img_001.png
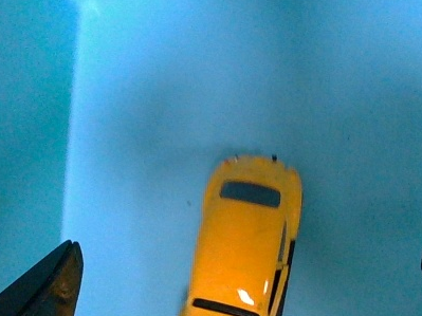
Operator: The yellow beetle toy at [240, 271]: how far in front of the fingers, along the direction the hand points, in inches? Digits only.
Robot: 1.9
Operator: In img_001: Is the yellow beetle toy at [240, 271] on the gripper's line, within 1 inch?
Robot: no
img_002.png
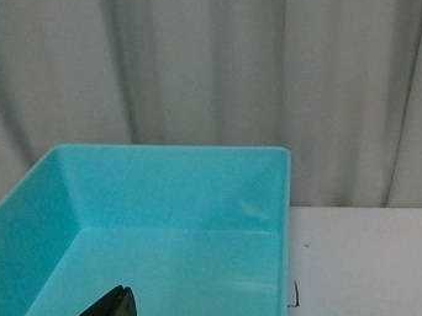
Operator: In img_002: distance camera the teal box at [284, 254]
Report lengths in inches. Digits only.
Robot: 15.2
